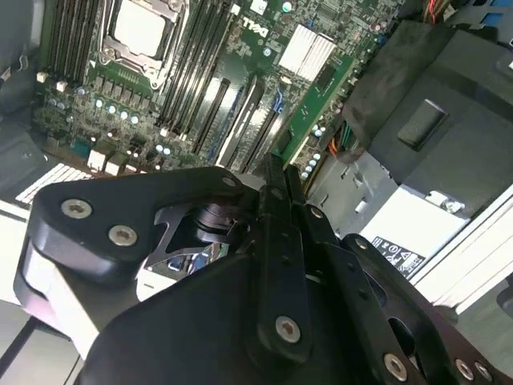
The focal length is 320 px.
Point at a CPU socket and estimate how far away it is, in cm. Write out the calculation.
Position in the image: (143, 30)
Opposite edges: (101, 34), (178, 45)
Apparent span = √((178 - 101)² + (45 - 34)²) = 78 px
Actual span ≈ 7.7 cm
Depth = focal length · actual span / apparent span = 320 · 7.7 / 78 = 31.6 cm
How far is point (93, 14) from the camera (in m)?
0.305
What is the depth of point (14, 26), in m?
0.285
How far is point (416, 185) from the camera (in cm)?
22.5
